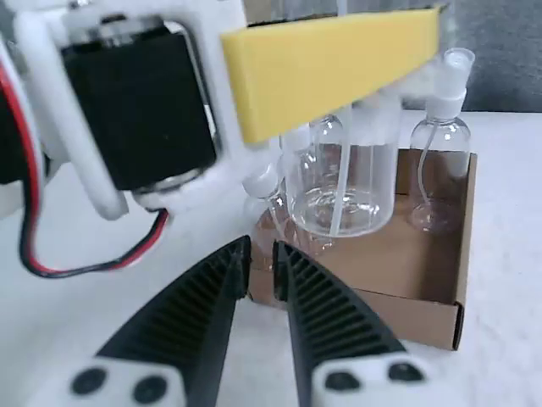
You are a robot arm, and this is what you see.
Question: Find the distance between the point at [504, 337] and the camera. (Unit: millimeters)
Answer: 256 millimeters

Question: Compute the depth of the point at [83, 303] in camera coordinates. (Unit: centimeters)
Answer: 35.7 centimeters

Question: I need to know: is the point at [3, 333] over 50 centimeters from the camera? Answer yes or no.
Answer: no

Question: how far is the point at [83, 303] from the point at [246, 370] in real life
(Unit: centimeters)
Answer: 18.1 centimeters

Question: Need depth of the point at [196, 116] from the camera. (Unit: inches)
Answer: 3.0 inches

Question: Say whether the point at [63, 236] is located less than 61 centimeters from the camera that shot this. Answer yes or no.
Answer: yes

